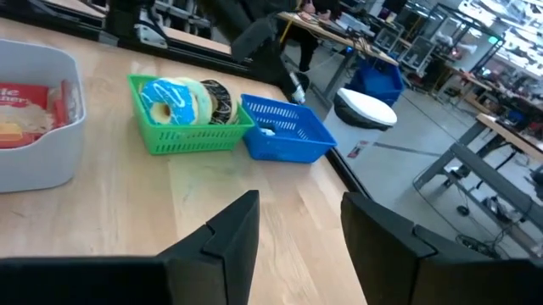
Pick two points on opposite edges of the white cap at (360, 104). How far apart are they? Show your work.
True size ≈ 40.6 cm
Edge pixels: (339, 96), (396, 118)
Size in pixels = √((396 - 339)² + (118 - 96)²) = 61 px
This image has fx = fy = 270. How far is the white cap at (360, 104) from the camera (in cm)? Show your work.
Distance = focal length · true size / size in pixels = 270 · 40.6 / 61 = 179.7 cm
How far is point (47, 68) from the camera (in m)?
0.30
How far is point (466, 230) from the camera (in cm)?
234.8
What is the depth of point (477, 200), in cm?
242.6
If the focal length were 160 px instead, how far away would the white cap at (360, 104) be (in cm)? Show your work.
Distance = focal length · true size / size in pixels = 160 · 40.6 / 61 = 106.5 cm
